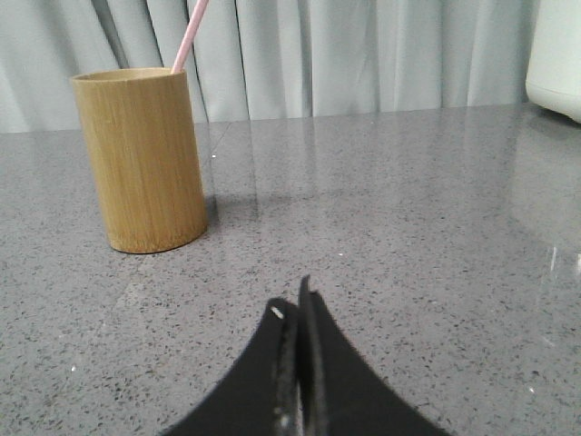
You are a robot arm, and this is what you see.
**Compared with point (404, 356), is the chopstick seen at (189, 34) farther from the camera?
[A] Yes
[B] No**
[A] Yes

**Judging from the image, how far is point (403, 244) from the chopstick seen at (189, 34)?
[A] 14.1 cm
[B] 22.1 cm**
[B] 22.1 cm

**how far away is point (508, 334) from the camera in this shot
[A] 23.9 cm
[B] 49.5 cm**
[A] 23.9 cm

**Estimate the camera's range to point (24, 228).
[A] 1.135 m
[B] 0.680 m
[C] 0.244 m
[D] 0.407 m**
[D] 0.407 m

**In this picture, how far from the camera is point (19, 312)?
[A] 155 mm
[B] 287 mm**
[B] 287 mm

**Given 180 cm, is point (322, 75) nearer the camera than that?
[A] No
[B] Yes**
[B] Yes

